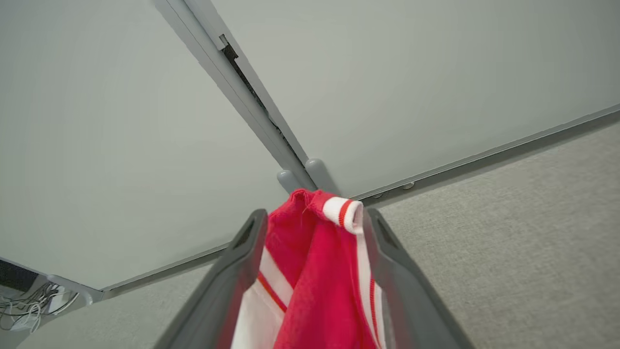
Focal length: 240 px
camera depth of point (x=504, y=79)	39 centimetres
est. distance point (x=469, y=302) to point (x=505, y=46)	40 centimetres
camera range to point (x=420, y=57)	37 centimetres
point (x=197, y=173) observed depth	52 centimetres
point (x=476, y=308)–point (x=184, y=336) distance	18 centimetres
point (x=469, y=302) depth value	16 centimetres
